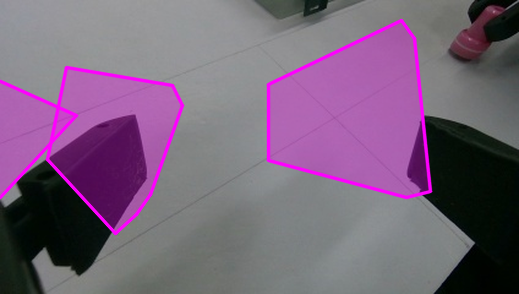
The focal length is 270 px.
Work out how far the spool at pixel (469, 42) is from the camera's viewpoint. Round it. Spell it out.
Twenty-three centimetres.

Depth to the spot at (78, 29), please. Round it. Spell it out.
Twenty-one centimetres.

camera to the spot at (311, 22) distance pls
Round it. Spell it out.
Twenty-five centimetres.

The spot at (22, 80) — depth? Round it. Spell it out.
Eighteen centimetres.

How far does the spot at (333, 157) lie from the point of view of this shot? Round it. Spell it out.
Seventeen centimetres.

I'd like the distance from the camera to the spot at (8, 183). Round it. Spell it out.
Fourteen centimetres.

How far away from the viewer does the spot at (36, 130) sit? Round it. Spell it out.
Sixteen centimetres.

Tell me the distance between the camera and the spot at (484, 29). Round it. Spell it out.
Twenty-two centimetres.

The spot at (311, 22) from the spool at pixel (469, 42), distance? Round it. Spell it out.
Fourteen centimetres.

